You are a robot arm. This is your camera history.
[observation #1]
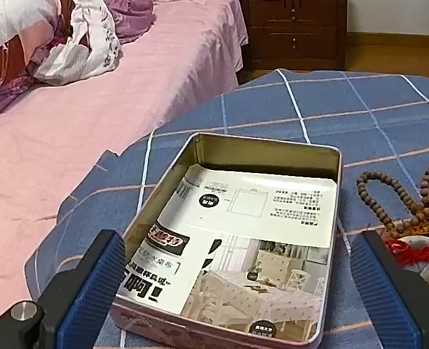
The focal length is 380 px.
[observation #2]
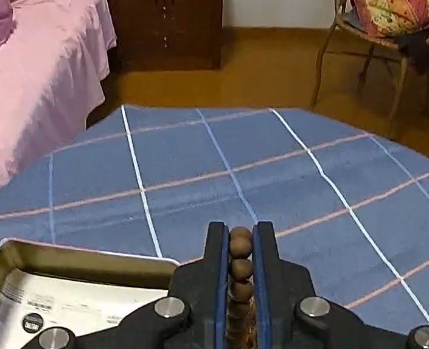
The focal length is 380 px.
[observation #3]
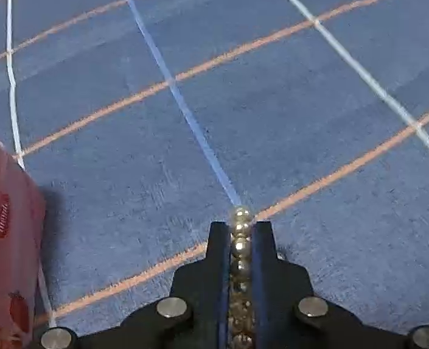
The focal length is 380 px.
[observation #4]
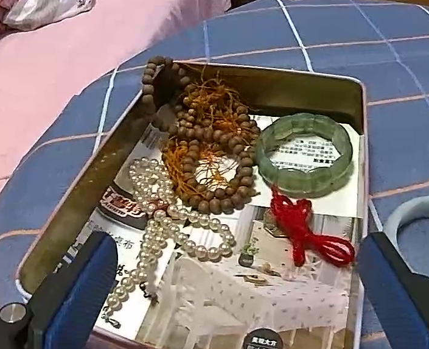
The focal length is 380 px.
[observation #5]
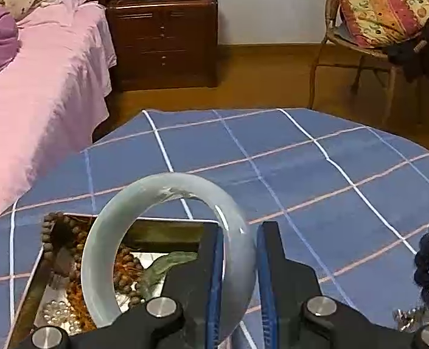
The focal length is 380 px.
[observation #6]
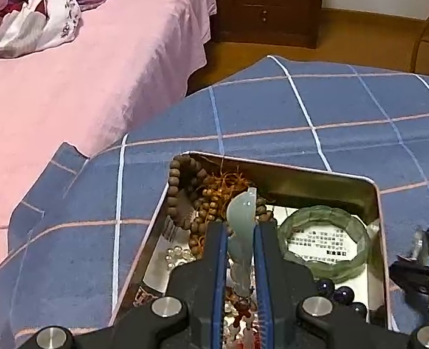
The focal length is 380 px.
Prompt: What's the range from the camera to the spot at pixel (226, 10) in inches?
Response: 65.4

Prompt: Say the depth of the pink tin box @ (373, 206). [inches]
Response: 10.2

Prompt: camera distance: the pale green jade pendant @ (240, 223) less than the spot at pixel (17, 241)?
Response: Yes

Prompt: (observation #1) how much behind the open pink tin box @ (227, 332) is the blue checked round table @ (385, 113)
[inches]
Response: 9.1

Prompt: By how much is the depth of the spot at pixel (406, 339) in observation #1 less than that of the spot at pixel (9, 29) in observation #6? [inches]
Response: 28.5

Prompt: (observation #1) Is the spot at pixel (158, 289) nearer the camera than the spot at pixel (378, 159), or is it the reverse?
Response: spot at pixel (158, 289)

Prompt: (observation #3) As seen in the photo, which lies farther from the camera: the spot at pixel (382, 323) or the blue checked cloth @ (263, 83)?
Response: blue checked cloth @ (263, 83)

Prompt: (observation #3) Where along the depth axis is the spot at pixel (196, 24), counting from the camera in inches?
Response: 8.4

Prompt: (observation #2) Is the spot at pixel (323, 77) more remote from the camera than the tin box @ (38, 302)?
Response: Yes

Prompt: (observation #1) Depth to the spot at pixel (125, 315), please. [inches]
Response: 9.4

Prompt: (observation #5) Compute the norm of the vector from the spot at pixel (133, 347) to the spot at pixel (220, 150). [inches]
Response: 15.4

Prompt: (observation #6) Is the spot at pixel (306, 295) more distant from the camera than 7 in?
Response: No

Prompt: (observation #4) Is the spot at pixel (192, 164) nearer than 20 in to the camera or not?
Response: Yes

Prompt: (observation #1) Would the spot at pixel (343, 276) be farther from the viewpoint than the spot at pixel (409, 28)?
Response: No

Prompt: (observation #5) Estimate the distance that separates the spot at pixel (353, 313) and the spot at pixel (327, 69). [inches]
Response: 85.7

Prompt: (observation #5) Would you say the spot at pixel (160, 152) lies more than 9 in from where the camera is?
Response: Yes

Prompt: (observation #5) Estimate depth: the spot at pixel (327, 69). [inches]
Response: 81.2

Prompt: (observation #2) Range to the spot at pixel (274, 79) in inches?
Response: 70.2

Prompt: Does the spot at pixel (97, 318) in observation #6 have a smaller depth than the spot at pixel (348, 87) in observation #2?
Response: Yes

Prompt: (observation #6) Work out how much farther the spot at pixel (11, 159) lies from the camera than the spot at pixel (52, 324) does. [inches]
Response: 13.0

